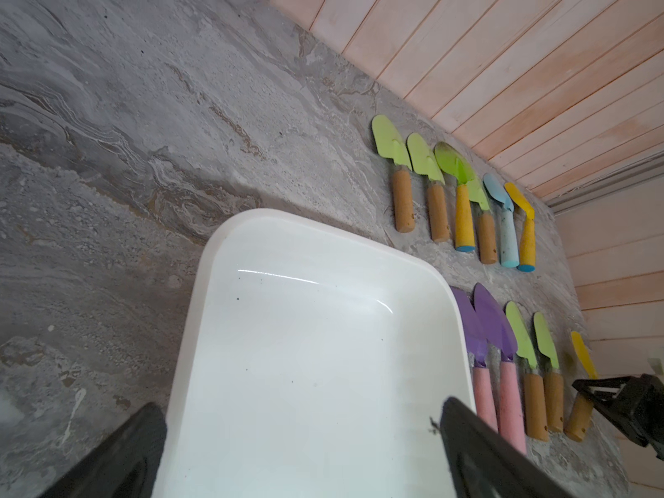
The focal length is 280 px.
- Please tell me the depth of the spot at [585, 317] as seen from the camera.
A) 42cm B) 72cm
- B)
- Not the pixel distance, the real one: how far is the spot at [208, 53] from the spot at [91, 379]?
A) 64cm B) 29cm C) 141cm D) 13cm
- B)
- how far away is the spot at [444, 321] from the camera in this shot
A) 28cm B) 13cm C) 3cm D) 6cm
- A)
- Tell me the distance from the viewpoint to the spot at [160, 25].
A) 26cm B) 16cm
- A)
- How distant is the spot at [50, 156] from the spot at [160, 25]?
A) 31cm B) 17cm C) 58cm D) 110cm
- B)
